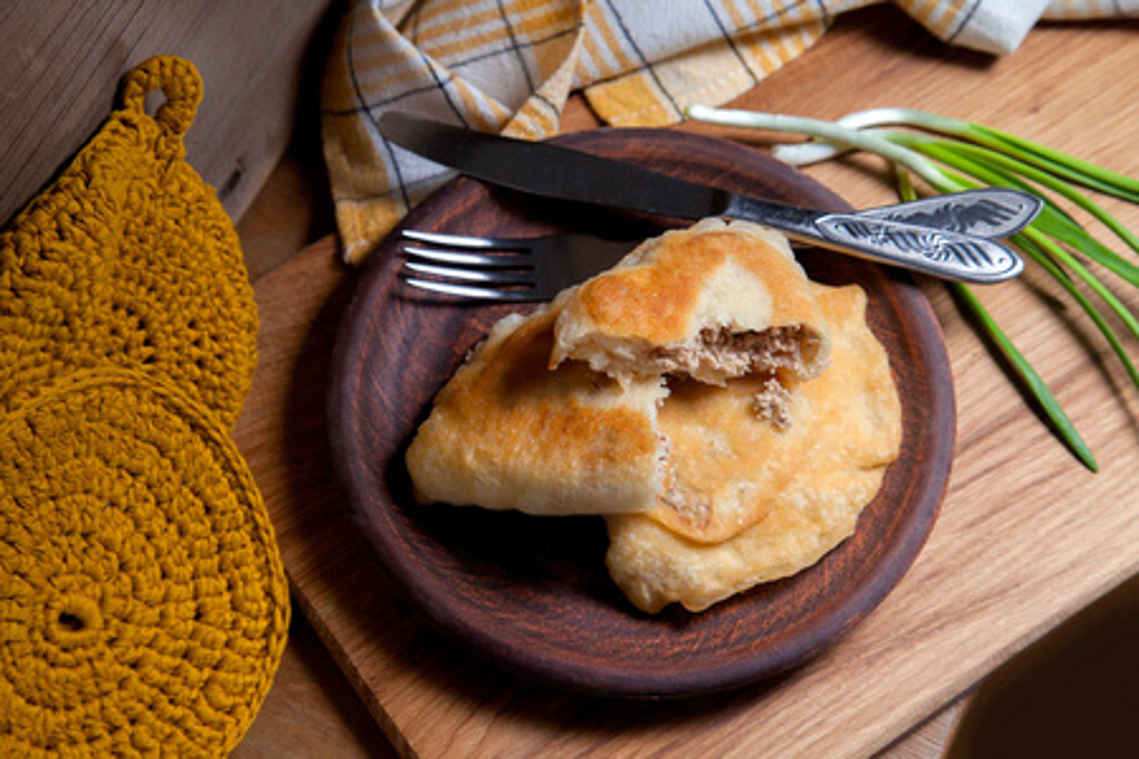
Question: Determine the physical width of the crochet loop. Use a full sentence.
Answer: Side to side, the width of the crochet loop is about 2.4 cm.

Question: What's the range from the camera to the knife? Use a full sentence.
Answer: From the viewpoint of this photo, the knife is 61.6 cm away.

Question: What depth would a depth sensor at the camera report for the engraved metal handle at pixel column 920, row 249? Use a full sentence.
Answer: The camera depth at the engraved metal handle at pixel column 920, row 249 is 60.7 cm.

Question: How far apart are the engraved metal handle at pixel column 920, row 249 and the golden fried crust at pixel column 788, row 509 in real space, point to point? Use a full sentence.
Answer: The distance from the engraved metal handle at pixel column 920, row 249 to the golden fried crust at pixel column 788, row 509 is 11.1 cm.

Question: Find the true width of the brown ceramic plate. Use a full sentence.
Answer: The brown ceramic plate is roughly 20.2 cm across.

Question: How far does the knife extend at its longest? Use a full sentence.
Answer: The maximum extent of the knife is roughly 22.9 cm.

Question: Estimate the silver fork's real width, not how big it looks in the image. Use a full sentence.
Answer: The silver fork is approximately 2.1 cm in width.

